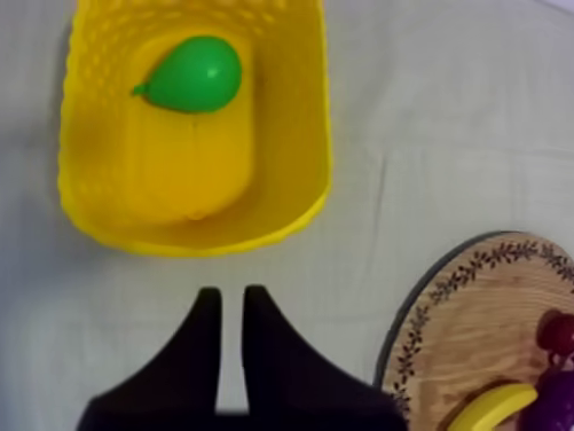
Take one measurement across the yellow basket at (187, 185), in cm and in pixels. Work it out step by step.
Real size ≈ 18.8 cm
Opposite edges: (62, 127), (329, 127)
Size in pixels = 329 - 62 = 267 px
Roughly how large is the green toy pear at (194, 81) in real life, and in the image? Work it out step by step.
Real size ≈ 7.6 cm
Opposite edges: (168, 108), (231, 45)
Size in pixels = √((231 - 168)² + (108 - 45)²) = 89 px
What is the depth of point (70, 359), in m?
0.394
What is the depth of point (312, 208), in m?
0.295
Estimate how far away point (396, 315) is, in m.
0.410
